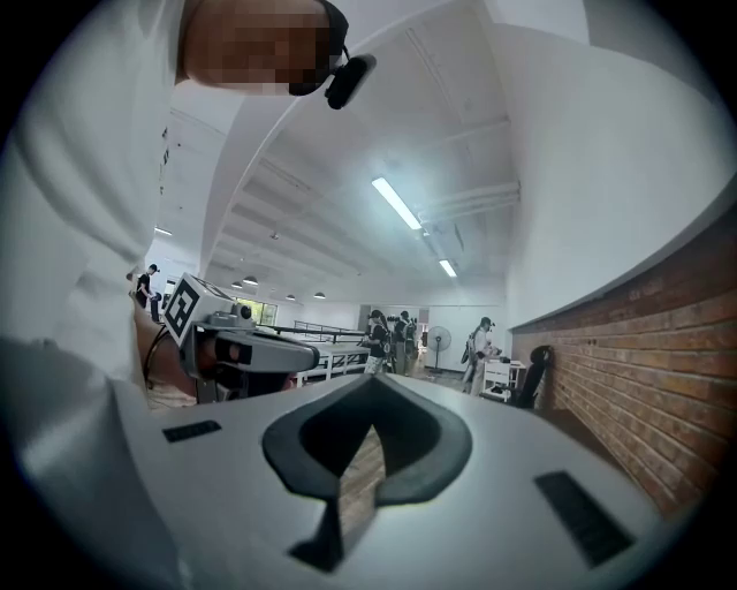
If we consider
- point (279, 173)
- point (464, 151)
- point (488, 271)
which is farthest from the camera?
point (488, 271)

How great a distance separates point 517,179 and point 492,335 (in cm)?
444.9

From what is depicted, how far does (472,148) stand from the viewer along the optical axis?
1.43 metres

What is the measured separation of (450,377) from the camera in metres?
4.33

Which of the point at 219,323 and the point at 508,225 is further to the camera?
the point at 508,225

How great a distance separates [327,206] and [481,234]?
3.06 metres

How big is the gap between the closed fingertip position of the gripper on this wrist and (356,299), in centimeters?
594.6

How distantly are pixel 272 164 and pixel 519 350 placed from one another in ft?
18.57

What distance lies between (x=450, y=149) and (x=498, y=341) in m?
5.00

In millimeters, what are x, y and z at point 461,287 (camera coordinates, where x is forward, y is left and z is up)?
(5061, -2802, 101)

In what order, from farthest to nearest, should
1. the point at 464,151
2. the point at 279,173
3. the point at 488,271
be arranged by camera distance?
the point at 488,271 > the point at 279,173 > the point at 464,151

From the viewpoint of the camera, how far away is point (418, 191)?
7.908ft

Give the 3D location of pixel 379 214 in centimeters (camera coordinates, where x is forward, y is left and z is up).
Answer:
(317.6, -16.1, 145.4)

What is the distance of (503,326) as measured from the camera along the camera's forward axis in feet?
14.13

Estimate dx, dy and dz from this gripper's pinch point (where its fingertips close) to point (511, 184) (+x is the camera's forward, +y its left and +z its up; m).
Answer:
(1.309, -1.543, 1.209)

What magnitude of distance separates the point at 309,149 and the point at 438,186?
1895 mm

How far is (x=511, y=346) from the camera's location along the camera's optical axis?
3975 millimetres

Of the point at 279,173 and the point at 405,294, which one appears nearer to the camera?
the point at 279,173

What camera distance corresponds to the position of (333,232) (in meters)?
4.07

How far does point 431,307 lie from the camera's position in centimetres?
546.6

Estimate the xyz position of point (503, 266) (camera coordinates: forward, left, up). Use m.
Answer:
(4.077, -3.635, 0.657)

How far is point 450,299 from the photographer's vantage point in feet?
16.85

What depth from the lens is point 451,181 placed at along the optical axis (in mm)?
2043

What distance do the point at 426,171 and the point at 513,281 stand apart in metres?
2.72

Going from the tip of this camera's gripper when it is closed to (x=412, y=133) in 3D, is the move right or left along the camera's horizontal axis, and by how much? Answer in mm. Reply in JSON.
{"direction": "right", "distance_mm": 481}

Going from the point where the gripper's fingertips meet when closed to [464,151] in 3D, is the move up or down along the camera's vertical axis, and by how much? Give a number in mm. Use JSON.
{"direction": "up", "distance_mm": 1640}

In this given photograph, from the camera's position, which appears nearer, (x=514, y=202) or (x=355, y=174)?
(x=514, y=202)
